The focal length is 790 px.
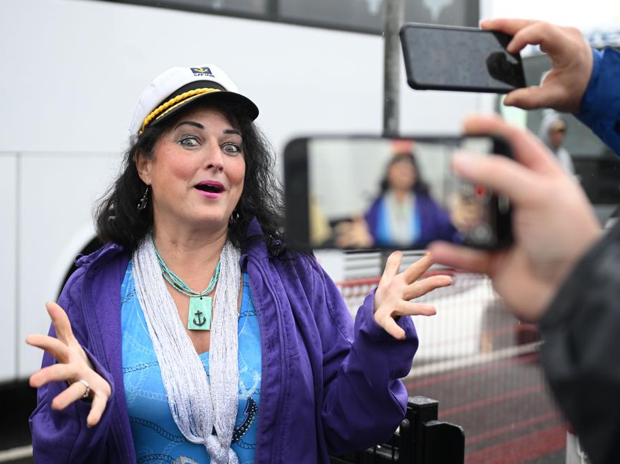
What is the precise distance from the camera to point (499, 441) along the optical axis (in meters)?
5.17

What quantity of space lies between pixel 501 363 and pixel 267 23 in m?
3.15

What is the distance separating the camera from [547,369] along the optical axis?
763 mm

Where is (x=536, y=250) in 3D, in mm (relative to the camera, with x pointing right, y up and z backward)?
(237, -19, -828)

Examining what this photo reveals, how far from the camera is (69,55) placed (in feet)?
18.1

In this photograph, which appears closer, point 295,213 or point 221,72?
point 295,213

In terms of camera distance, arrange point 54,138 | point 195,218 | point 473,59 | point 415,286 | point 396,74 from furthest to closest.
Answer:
point 54,138
point 396,74
point 195,218
point 415,286
point 473,59

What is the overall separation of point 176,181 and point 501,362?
3709 mm

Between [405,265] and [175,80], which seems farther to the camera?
[405,265]

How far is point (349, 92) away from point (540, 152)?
6.00 meters

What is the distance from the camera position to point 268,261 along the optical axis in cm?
216

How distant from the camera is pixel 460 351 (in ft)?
15.5

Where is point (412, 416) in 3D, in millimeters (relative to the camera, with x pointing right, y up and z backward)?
(286, -515, -2199)

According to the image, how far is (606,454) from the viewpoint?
2.35 feet

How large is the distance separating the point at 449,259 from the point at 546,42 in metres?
0.60

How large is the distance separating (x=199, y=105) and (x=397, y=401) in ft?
3.19

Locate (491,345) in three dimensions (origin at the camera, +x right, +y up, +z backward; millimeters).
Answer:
(1169, -732, -5092)

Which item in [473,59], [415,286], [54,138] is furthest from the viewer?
[54,138]

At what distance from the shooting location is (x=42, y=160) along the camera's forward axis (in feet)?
17.7

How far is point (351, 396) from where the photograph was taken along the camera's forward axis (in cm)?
194

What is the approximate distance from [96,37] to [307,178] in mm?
5127

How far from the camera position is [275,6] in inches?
247
